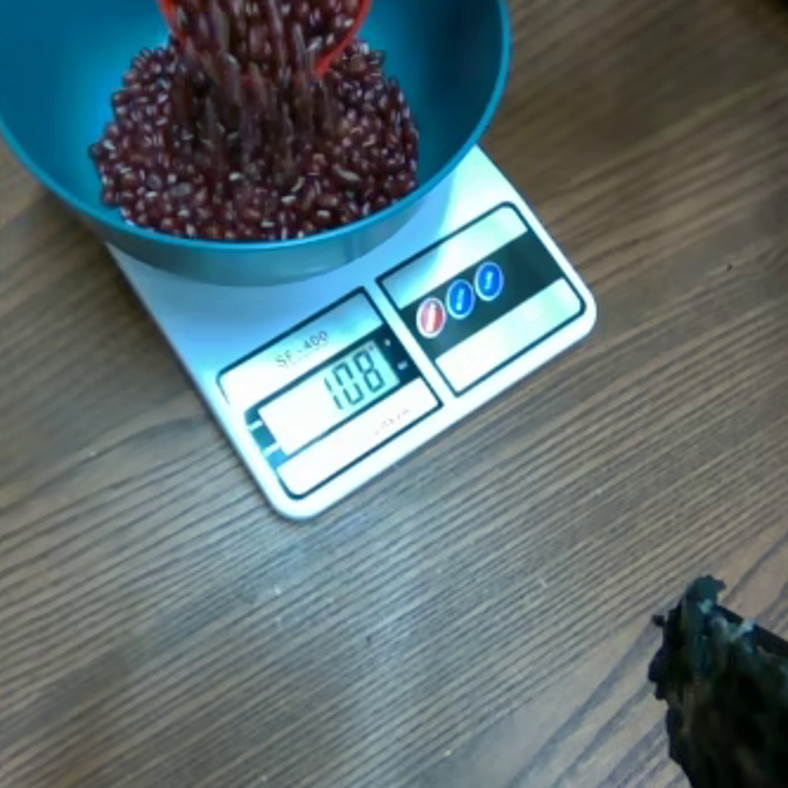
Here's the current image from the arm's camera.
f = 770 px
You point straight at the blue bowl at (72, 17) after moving 86 mm to the left and 63 mm up.
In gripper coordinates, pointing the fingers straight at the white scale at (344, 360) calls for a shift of 14 mm to the right and 54 mm down.
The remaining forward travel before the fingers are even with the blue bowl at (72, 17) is 233 mm.
